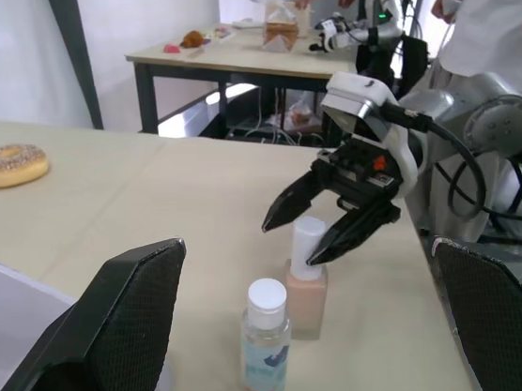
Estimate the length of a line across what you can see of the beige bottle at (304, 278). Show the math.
True span ≈ 3.3 cm
Opposite edges: (285, 278), (327, 278)
Span in pixels = 327 - 285 = 42 px
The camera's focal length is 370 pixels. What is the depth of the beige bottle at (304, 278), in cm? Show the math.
Depth = focal length × true span / span in pixels = 370 × 3.3 / 42 = 29.1 cm
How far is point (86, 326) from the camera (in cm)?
6.0
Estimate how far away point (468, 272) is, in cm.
8.5
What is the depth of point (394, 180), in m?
0.293
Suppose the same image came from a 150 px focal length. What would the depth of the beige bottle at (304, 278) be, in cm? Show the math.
Depth = focal length × true span / span in pixels = 150 × 3.3 / 42 = 11.8 cm
